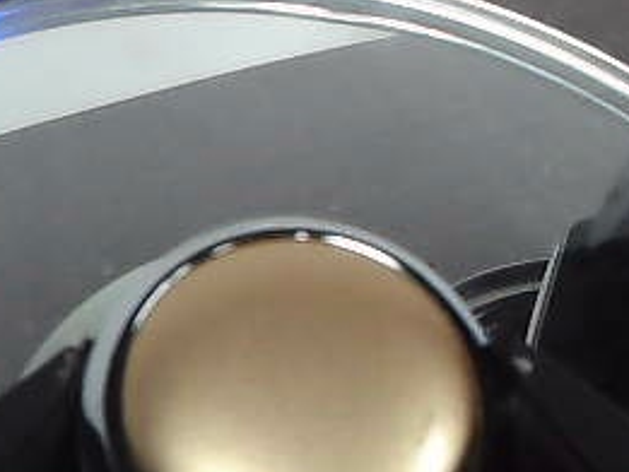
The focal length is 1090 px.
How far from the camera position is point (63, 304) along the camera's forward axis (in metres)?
0.750

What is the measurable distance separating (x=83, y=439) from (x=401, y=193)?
66.9 centimetres

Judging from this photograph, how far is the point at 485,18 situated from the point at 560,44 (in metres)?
0.015

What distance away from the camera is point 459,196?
2.499ft

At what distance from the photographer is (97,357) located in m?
0.111

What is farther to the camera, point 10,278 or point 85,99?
point 85,99

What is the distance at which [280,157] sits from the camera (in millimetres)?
826

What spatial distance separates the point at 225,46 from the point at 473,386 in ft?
2.707

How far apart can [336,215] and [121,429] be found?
0.664 meters

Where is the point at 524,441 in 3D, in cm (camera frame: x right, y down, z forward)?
(2.1, 2.0, 11.1)

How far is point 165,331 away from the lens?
11.0 centimetres

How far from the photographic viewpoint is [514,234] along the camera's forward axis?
2.384 feet

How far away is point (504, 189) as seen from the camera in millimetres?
760

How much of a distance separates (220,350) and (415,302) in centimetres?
2.1

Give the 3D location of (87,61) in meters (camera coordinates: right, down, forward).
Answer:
(-0.185, -0.143, 0.881)

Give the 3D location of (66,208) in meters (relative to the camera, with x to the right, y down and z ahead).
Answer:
(-0.187, -0.021, 0.822)

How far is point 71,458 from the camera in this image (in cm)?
11.2

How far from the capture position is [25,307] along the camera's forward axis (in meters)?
0.753
